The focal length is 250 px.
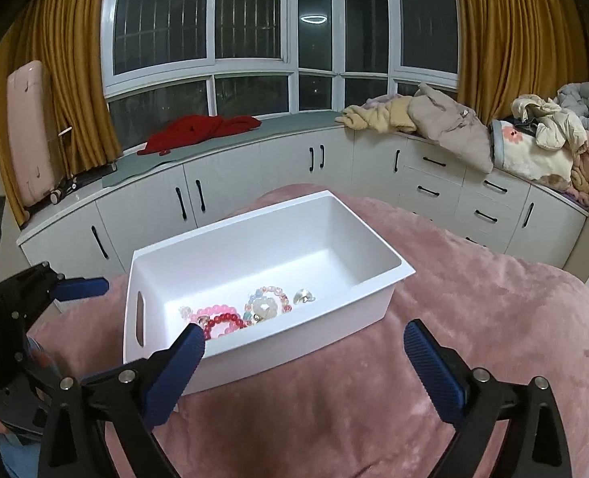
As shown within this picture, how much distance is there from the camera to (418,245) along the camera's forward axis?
0.380 m

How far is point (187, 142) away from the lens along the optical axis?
3.311 feet

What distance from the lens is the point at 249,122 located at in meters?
1.152

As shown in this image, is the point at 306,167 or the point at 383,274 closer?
the point at 383,274

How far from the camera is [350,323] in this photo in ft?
0.843

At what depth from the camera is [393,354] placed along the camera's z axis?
25.2cm

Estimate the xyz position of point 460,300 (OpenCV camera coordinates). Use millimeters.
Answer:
(235, 85, 285)

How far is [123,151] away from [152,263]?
1.279m

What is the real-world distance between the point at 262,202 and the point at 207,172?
496 millimetres

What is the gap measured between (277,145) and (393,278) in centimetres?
102.4

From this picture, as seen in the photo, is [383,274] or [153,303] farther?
[153,303]

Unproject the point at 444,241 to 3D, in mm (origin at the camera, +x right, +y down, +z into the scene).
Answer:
(264, 2, 378)

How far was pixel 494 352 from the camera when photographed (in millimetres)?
208

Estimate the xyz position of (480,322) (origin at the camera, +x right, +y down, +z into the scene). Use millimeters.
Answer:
(252, 111, 250)

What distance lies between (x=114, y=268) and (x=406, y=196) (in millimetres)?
1558

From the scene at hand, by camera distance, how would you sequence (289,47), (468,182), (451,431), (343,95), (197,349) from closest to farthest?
1. (197,349)
2. (451,431)
3. (468,182)
4. (289,47)
5. (343,95)

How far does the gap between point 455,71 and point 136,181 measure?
2.042 metres

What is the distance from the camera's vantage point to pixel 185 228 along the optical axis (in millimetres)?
960

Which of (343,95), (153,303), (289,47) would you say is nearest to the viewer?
(153,303)

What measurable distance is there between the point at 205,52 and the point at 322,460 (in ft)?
5.981

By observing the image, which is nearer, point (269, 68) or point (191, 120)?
point (191, 120)

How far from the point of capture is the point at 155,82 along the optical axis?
104.9cm

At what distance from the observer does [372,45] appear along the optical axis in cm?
161.2
